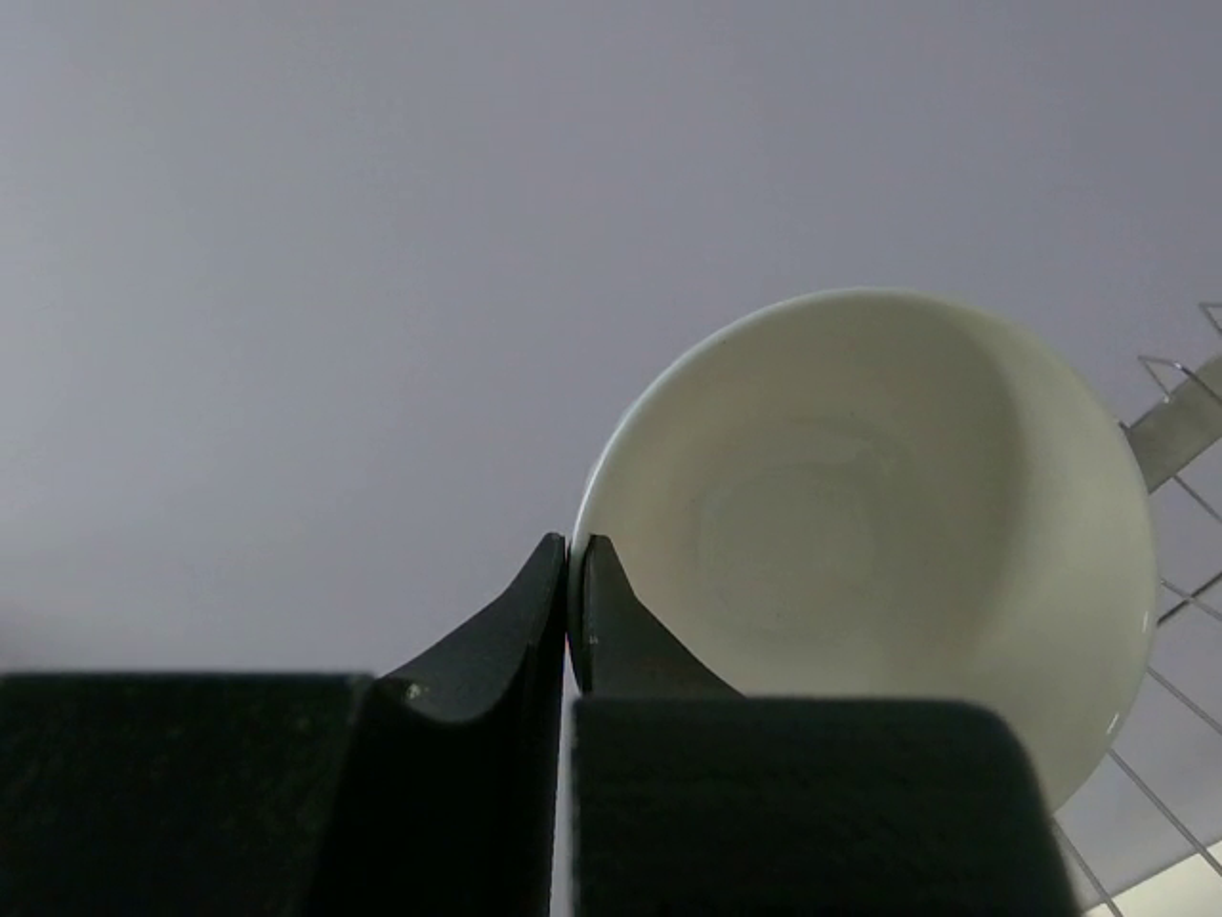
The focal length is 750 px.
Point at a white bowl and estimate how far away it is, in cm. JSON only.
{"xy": [867, 495], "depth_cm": 18.2}
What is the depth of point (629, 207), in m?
0.430
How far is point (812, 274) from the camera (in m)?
0.435
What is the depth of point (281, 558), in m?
0.515
